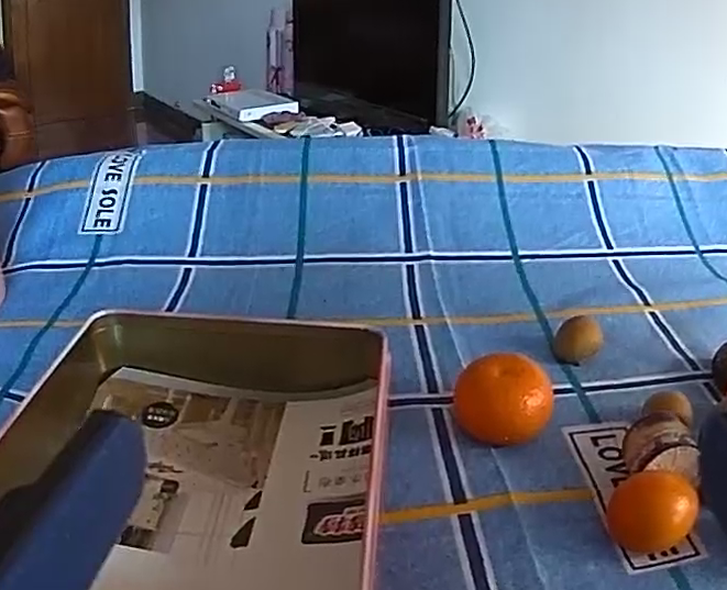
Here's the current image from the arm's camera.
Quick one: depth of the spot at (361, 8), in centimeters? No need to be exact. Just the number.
184
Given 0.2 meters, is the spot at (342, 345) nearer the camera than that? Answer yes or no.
No.
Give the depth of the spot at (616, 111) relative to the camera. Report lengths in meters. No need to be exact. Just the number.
1.45
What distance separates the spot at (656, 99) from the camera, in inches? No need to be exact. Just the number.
53
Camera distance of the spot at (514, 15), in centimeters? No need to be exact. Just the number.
161
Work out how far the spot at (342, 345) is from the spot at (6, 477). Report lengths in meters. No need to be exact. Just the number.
0.16
